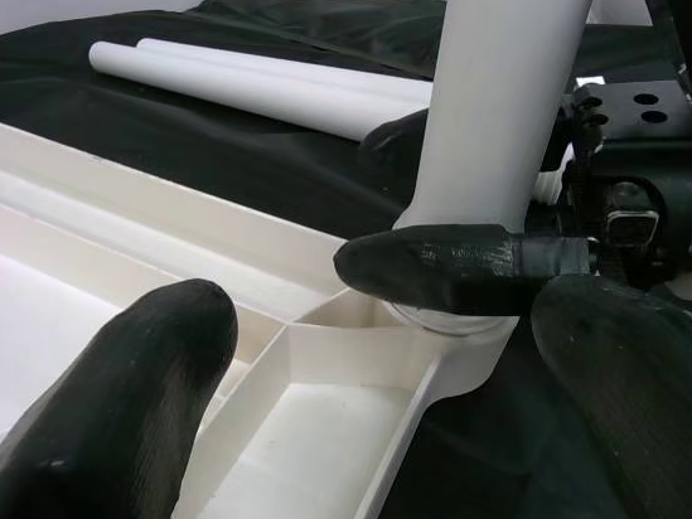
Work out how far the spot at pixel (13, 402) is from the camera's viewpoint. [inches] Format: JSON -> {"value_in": 7.6}
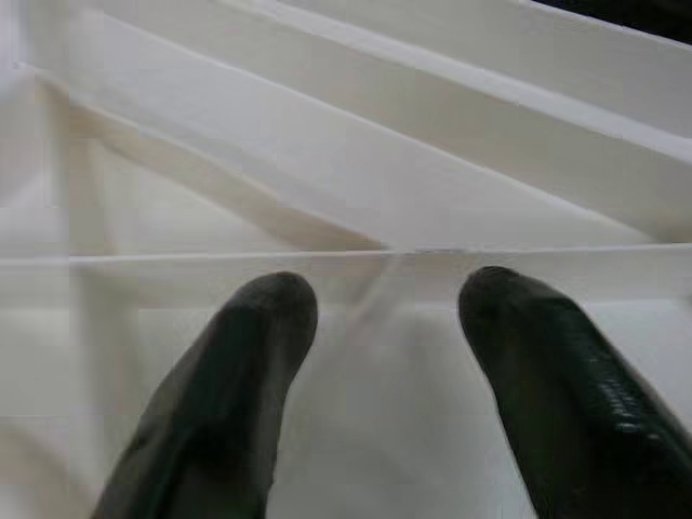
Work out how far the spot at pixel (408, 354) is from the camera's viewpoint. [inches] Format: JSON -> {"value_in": 4.4}
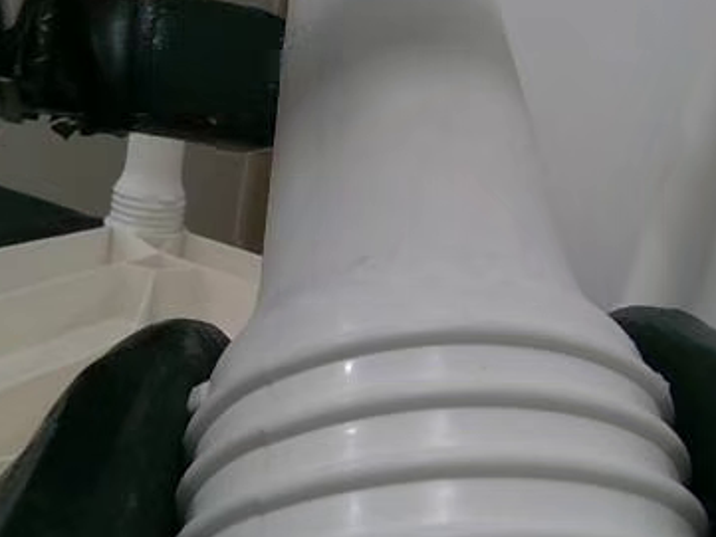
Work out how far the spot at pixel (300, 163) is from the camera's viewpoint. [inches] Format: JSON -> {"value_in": 3.4}
